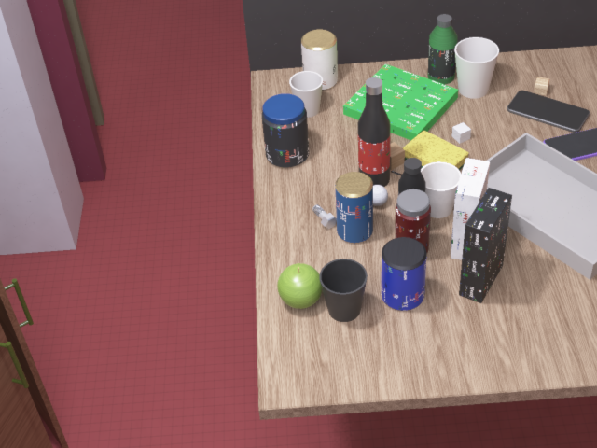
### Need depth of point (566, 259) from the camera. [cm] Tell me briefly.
172 cm.

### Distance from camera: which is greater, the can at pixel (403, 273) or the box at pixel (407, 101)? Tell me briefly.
Looks like the box.

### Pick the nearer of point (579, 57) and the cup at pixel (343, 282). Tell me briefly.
It looks like the cup at pixel (343, 282) is nearer.

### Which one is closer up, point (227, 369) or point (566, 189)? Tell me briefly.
Point (566, 189) is in front.

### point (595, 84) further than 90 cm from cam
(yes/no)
Yes

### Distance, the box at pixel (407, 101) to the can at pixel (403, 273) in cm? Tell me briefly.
roughly 55 cm

